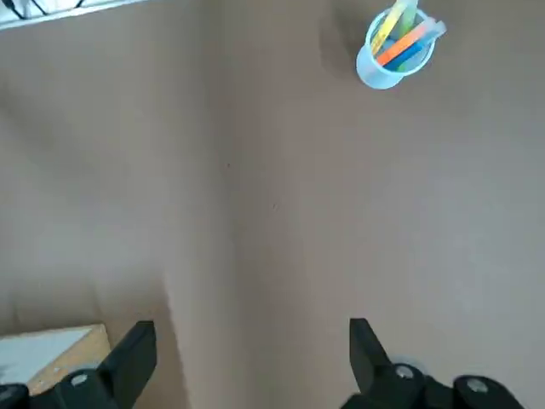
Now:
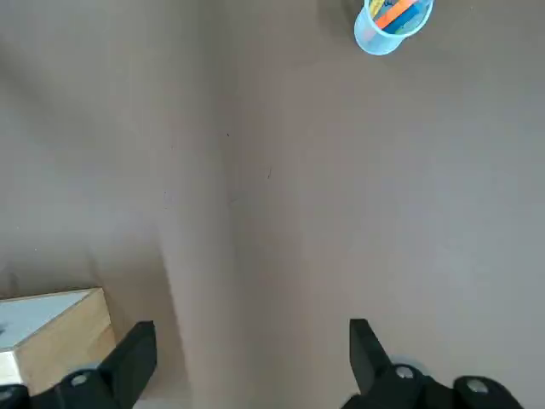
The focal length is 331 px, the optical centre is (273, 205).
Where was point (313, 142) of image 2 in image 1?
[317, 176]
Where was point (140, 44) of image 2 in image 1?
[143, 82]
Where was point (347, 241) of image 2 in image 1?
[353, 275]
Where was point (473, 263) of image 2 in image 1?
[484, 298]
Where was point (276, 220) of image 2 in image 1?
[280, 254]
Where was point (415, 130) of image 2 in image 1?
[420, 163]
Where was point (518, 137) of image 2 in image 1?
[526, 169]
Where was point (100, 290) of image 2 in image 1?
[102, 326]
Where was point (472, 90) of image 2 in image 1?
[477, 123]
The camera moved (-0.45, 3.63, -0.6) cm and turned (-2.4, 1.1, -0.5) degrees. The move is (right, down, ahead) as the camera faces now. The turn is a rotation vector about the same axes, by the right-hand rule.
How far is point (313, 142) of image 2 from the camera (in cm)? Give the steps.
In image 1: (317, 176)
Lens distortion: small
Without the rotation = (317, 176) rotated by (2.4, -1.1, 0.5) degrees = (311, 162)
Disparity in y = 162 − 142 = 20 px
Pixels from centre = 162 − 205 = -43 px
Depth = (focal length × move down − pixels from centre × move ahead) / disparity = (331 × 3.63 − (-43) × (-0.6)) / 20 = (1201.53 − 25.8) / 20 = 1175.73 / 20 = 58.8 cm
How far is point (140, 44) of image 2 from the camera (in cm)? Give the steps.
In image 1: (143, 82)
Lens distortion: small
Without the rotation = (143, 82) rotated by (2.4, -1.1, 0.5) degrees = (135, 64)
Disparity in y = 64 − 44 = 20 px
Pixels from centre = 64 − 205 = -141 px
Depth = (focal length × move down − pixels from centre × move ahead) / disparity = (331 × 3.63 − (-141) × (-0.6)) / 20 = (1201.53 − 84.6) / 20 = 1116.93 / 20 = 55.8 cm
